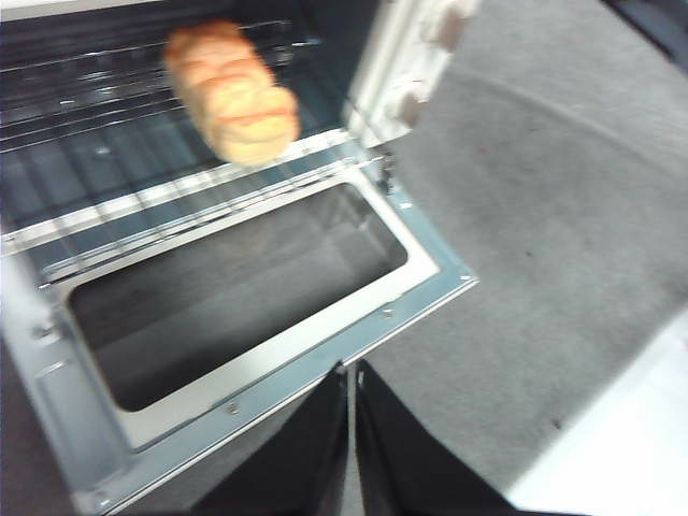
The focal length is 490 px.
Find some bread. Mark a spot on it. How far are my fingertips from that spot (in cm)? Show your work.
Where the fingertips would meet: pixel (356, 375), depth ≈ 12.3 cm
Bread: pixel (244, 117), depth ≈ 31.7 cm
Ahead = object depth - fingertip depth = 31.7 - 12.3 = 19.4 cm
Right of the fingertips ≈ -7.1 cm
Down from the fingertips ≈ -12.1 cm
Total distance = √(ahead² + right² + down²) = √(19.4² + (-7.1)² + (-12.1)²) = 23.9 cm
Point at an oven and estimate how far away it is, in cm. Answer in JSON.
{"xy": [185, 287], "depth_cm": 35.8}
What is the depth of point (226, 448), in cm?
31.0
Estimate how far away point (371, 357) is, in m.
0.37
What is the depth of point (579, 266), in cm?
48.3
